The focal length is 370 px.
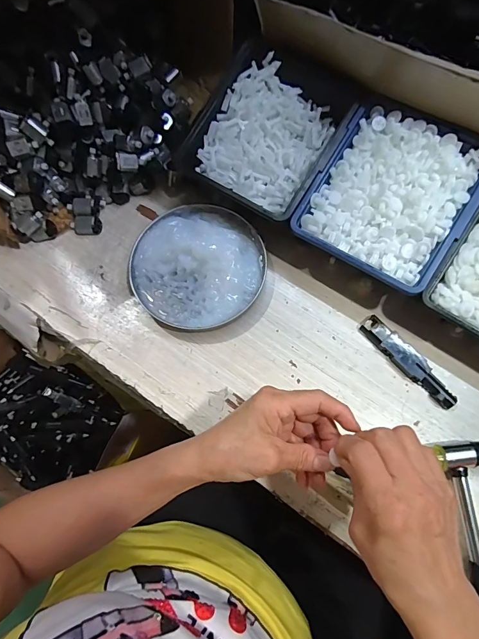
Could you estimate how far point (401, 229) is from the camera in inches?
14.14

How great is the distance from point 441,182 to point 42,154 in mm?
409

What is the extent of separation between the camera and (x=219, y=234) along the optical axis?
404 mm

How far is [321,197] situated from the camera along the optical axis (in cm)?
37.5

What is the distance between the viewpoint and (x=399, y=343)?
364mm

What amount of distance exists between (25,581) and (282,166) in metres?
0.446

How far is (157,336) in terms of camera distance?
39.8 centimetres

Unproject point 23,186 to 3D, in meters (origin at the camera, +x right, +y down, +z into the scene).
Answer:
(-0.230, -0.138, 0.419)

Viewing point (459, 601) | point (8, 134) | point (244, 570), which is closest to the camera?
point (459, 601)

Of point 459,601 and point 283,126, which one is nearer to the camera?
point 459,601

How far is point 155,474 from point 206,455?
0.044m

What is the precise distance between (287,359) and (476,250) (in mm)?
206

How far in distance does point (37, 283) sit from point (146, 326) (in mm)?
136

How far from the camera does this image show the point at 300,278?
1.348ft

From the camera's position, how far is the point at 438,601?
0.626 ft

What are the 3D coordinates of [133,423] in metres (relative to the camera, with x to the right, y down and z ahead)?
(-0.187, 0.188, 0.645)

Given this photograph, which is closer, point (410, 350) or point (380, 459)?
point (380, 459)

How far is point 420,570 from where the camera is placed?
194mm

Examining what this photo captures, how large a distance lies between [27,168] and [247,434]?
1.209ft

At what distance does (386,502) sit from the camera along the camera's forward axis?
0.199 m

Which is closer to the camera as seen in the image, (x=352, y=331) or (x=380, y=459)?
(x=380, y=459)

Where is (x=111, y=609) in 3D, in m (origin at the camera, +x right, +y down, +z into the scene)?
(-0.079, 0.180, 0.216)

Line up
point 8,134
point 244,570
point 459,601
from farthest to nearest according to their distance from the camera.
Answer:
point 8,134 > point 244,570 > point 459,601
